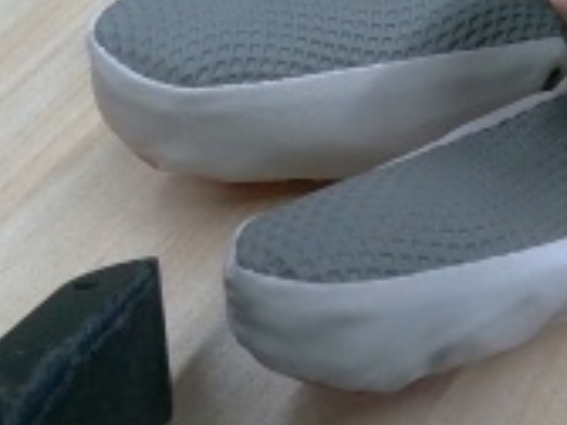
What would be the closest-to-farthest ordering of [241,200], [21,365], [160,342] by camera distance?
[21,365]
[160,342]
[241,200]

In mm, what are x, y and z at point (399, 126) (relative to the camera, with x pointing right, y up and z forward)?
(17, 12, 104)

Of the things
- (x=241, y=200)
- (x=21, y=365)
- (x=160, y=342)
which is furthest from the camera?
(x=241, y=200)

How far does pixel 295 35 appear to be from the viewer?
102mm

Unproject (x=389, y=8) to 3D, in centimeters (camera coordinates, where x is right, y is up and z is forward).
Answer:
(1.5, 2.8, 10.3)

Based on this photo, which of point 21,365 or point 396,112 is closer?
point 21,365

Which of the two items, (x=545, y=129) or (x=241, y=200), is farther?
(x=241, y=200)

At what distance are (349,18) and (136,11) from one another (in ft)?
0.095

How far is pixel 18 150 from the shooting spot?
13.3 cm

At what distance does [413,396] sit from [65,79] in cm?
8.5

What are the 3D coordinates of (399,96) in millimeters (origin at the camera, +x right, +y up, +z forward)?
(16, 16, 102)

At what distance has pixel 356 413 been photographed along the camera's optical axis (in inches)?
4.02

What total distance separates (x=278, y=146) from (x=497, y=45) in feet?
0.110

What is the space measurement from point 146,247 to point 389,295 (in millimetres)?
53

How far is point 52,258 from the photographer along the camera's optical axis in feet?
0.397

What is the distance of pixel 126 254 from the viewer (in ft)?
0.393

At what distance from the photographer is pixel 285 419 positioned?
0.103 metres

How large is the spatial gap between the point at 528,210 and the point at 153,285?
45mm

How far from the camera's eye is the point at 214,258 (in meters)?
0.118

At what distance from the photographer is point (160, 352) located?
3.56 inches

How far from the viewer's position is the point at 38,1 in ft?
0.498

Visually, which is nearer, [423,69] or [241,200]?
[423,69]

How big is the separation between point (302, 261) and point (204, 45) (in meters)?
0.037
